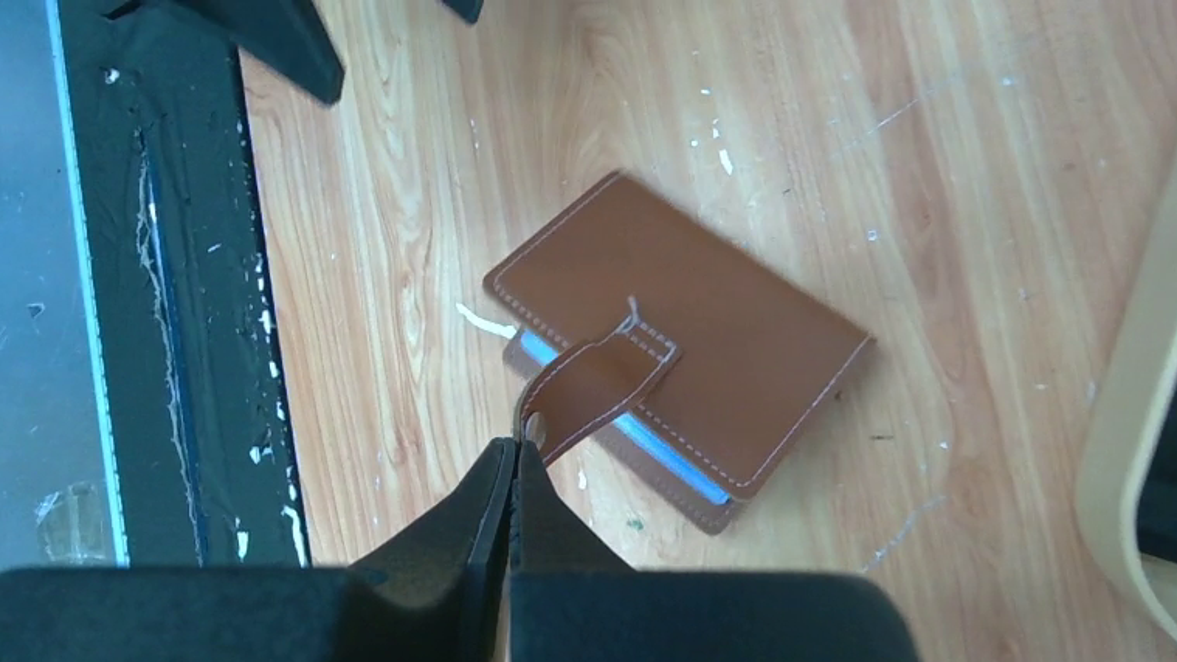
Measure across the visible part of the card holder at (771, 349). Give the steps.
True span ≈ 10.2 cm
Opposite edges: (534, 235), (795, 439)
Apparent span = √((795 - 534)² + (439 - 235)²) = 331 px
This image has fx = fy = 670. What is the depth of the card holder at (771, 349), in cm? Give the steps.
Depth = focal length · true span / apparent span = 670 · 10.2 / 331 = 20.6 cm
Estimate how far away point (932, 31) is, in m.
0.206
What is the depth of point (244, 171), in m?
0.321
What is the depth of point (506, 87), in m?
0.266
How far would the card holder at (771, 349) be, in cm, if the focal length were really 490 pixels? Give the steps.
Depth = focal length · true span / apparent span = 490 · 10.2 / 331 = 15.1 cm
